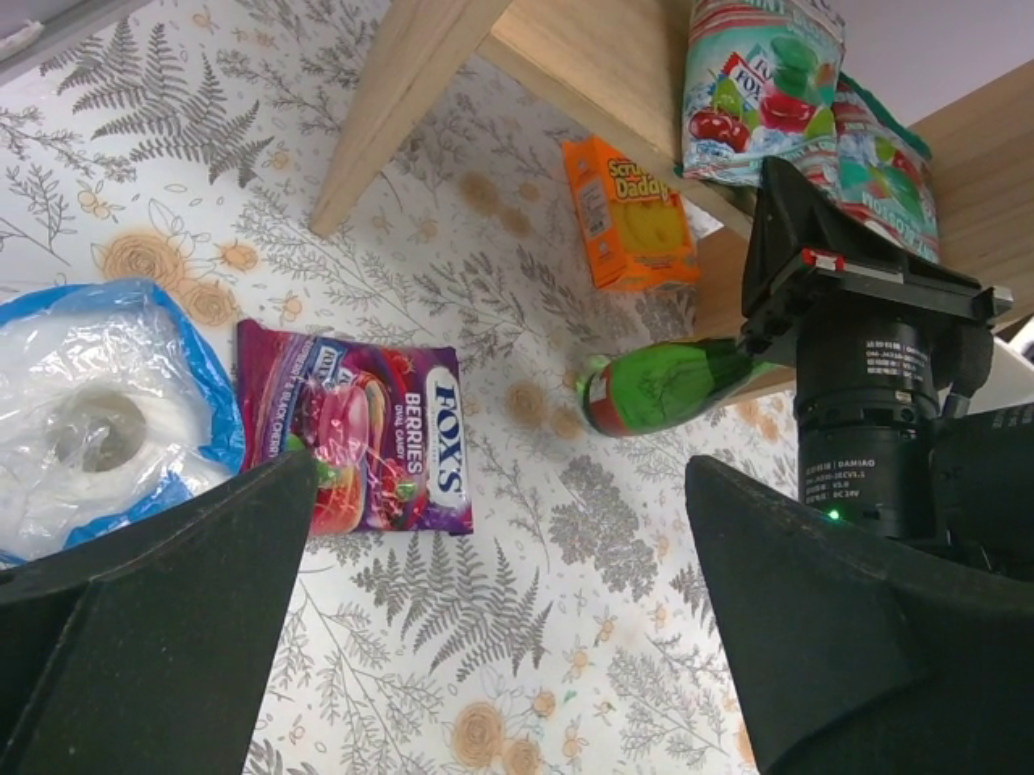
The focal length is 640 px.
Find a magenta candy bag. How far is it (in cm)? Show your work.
Location: (375, 410)
Edges: (355, 343), (355, 528)
Span in pixels = 528 - 343 = 185 px
Real span ~ 11.7 cm
Depth = focal length * real span / span in pixels = 640 * 11.7 / 185 = 40.5 cm
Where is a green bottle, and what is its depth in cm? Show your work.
Location: (666, 383)
Edges: (662, 343), (688, 420)
Span in pixels = sqrt((688 - 662)**2 + (420 - 343)**2) = 81 px
Real span ~ 6.0 cm
Depth = focal length * real span / span in pixels = 640 * 6.0 / 81 = 47.4 cm
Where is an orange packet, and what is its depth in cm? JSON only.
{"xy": [640, 249], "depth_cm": 56.8}
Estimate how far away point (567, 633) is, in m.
0.48
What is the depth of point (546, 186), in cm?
57.8
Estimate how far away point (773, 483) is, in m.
0.66
